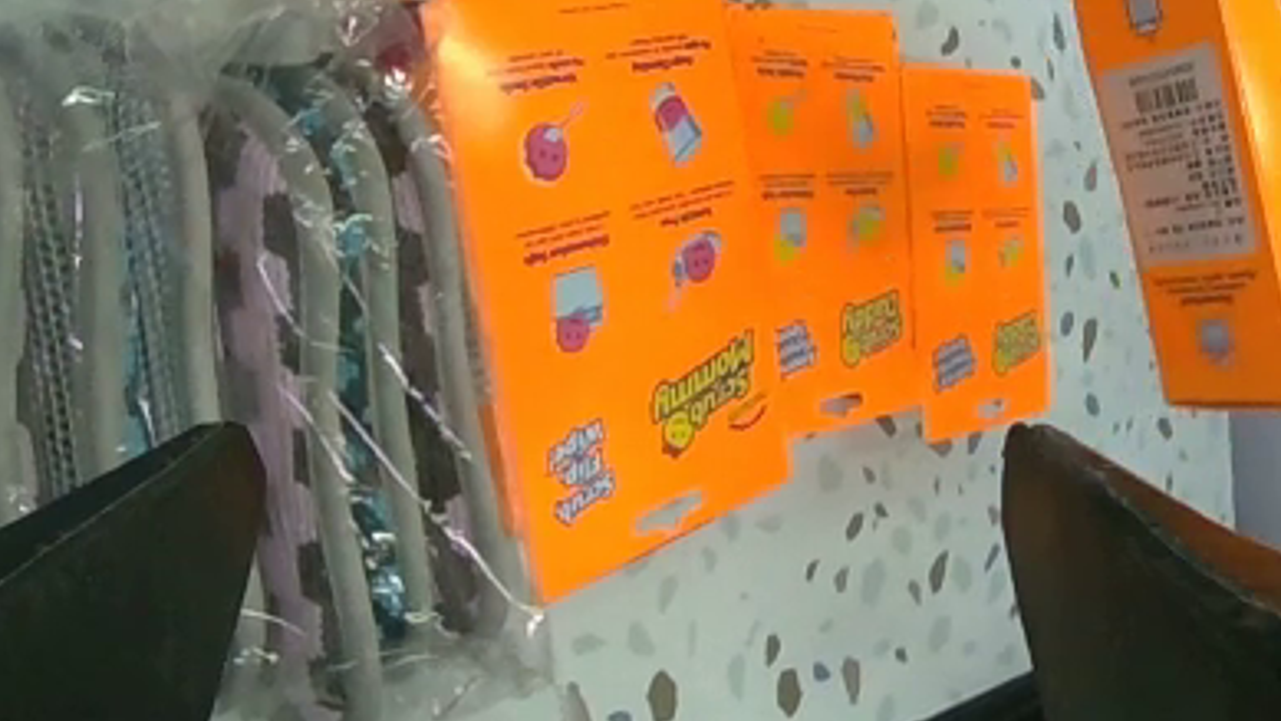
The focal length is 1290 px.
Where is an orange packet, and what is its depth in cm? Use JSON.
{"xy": [979, 301], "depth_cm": 54.1}
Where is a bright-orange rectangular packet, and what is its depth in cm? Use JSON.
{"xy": [591, 113], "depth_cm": 32.9}
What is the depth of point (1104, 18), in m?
0.315
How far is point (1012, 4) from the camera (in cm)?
66.0
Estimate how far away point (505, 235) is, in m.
0.309
